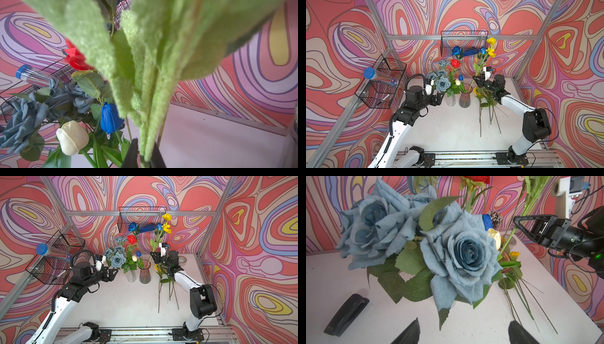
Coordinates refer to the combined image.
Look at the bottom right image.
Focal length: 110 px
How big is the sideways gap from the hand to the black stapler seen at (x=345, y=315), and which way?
Left by 12.7 inches
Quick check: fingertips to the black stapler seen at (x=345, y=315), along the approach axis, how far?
5.8 inches
